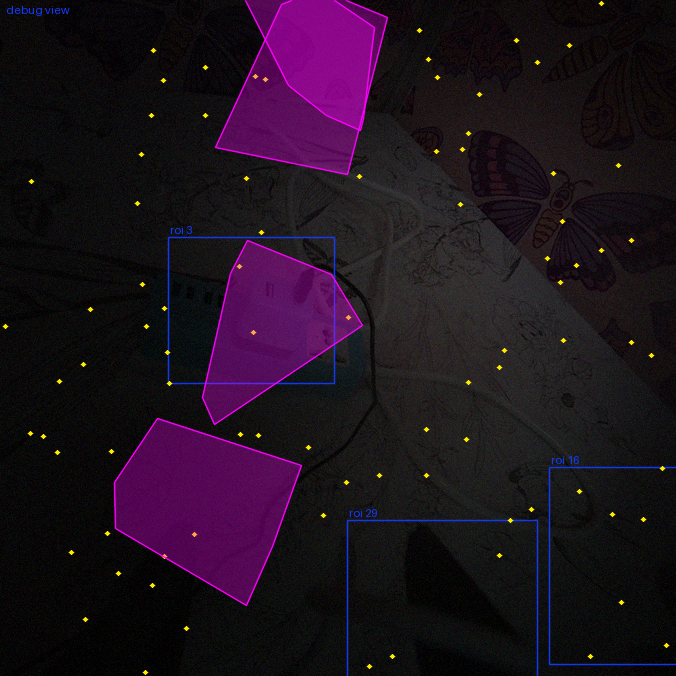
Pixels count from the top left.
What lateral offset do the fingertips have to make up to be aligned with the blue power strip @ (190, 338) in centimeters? Should be 7.1 centimetres left.
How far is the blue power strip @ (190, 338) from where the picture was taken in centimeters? 24.1 centimetres from the camera.
